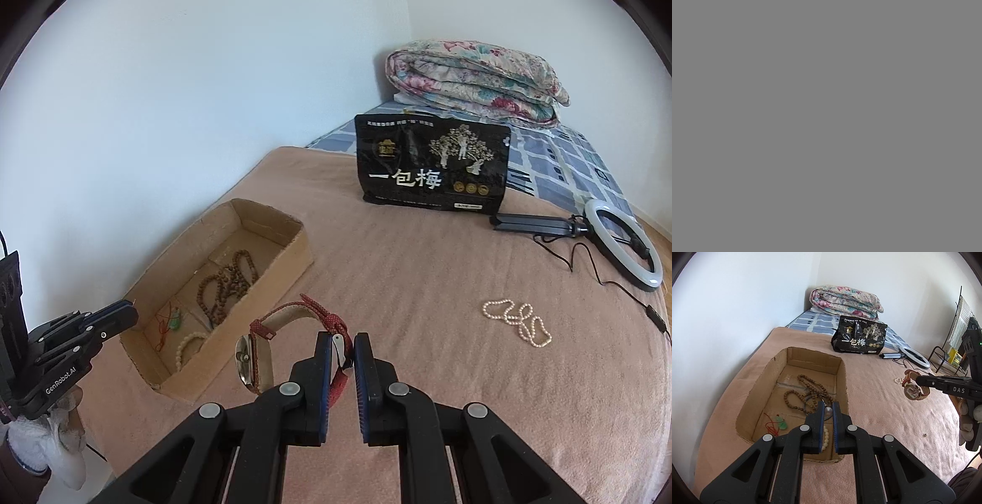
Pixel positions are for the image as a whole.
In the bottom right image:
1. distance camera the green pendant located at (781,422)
20.8 centimeters.
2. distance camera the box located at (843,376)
27.4 centimeters.
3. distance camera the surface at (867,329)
44.8 centimeters.
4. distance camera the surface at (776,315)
51.1 centimeters.
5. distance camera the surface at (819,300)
96.2 centimeters.
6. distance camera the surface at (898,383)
38.7 centimeters.
